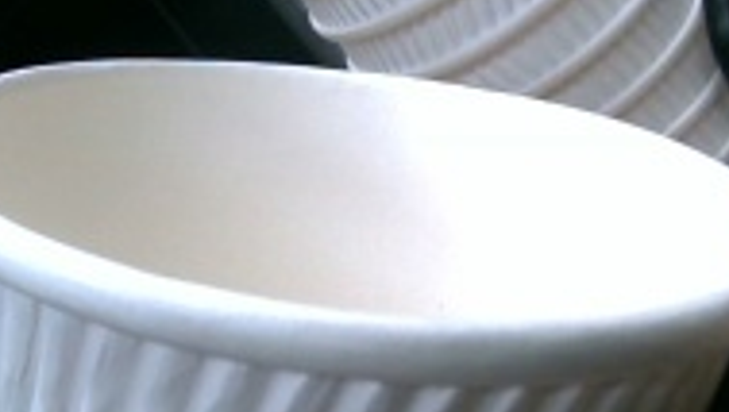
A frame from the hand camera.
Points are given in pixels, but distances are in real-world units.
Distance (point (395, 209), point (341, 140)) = 12 mm
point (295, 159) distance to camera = 111 mm
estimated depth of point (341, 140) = 114 mm
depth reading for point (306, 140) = 112 mm
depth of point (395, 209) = 113 mm
